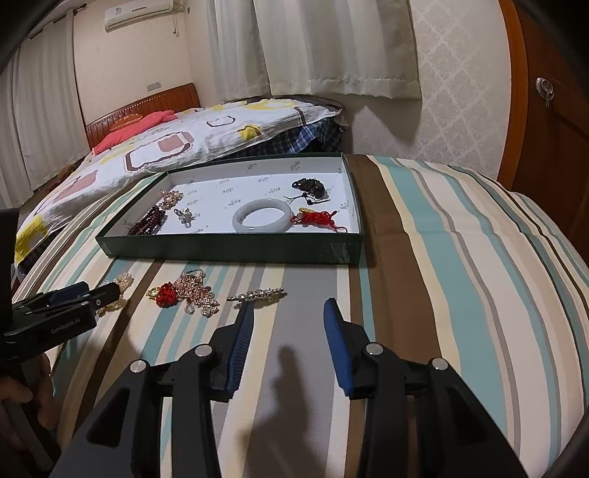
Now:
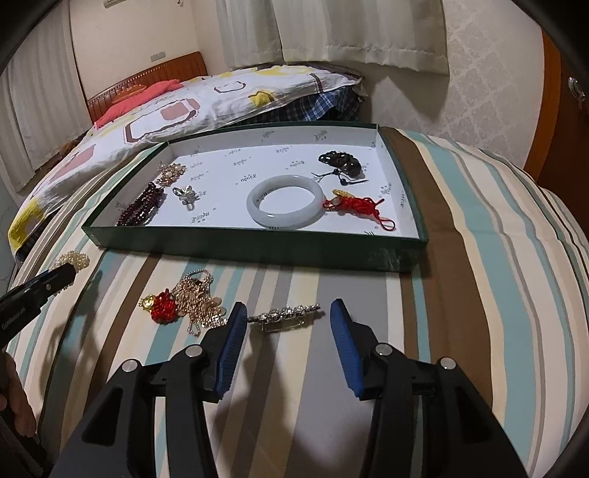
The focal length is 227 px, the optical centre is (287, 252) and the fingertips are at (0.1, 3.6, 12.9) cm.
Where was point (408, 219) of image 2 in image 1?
[355, 225]
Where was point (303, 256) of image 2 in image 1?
[274, 256]
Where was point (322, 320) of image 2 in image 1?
[285, 298]
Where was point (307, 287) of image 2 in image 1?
[275, 276]
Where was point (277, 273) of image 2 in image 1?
[253, 268]
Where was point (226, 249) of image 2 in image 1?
[216, 253]
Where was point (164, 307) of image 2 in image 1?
[167, 293]
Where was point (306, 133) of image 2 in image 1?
[283, 164]
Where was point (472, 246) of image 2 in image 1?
[419, 244]
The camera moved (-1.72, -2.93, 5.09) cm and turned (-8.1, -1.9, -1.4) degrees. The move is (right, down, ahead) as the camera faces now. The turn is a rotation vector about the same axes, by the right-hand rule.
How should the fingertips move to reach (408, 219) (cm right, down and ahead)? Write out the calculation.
Same point in image 1: (355, 225)
Lens distortion: too large to triangulate
Depth by eye ≈ 15.3 cm
Right of the camera ≈ 9.1 cm
Down from the camera ≈ -2.5 cm
Offset = (right, down, depth) − fingertips = (9.1, -2.5, 15.3) − (0.1, 3.6, 12.9) = (9.0, -6.1, 2.4) cm
Between the fingers? no
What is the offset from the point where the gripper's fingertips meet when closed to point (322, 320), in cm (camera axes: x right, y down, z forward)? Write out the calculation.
Same point in image 1: (285, 298)
Lens distortion: small
Corrected for the turn = (285, 298) rotated by (8.1, 1.9, 1.4) degrees = (292, 265)
Shift in y = 265 − 320 = -55 px
Pixels from centre = 265 − 252 = 13 px
Depth = (focal length × move down − pixels from centre × move ahead) / shift = (227 × (-2.93) − 13 × 5.09) / (-55) = (-665.11 − 66.17) / (-55) = -731.28 / (-55) = 13.3 cm
Right of the camera = (x − centre x) × depth / focal length = (322 − 287) × 13.3 / 227 = 2.1 cm
Down from the camera = (y − centre y) × depth / focal length = (320 − 252) × 13.3 / 227 = 4.0 cm
Offset = (right, down, depth) − fingertips = (2.1, 4.0, 13.3) − (0.1, 3.6, 12.9) = (2.0, 0.4, 0.4) cm
Between the fingers? maybe
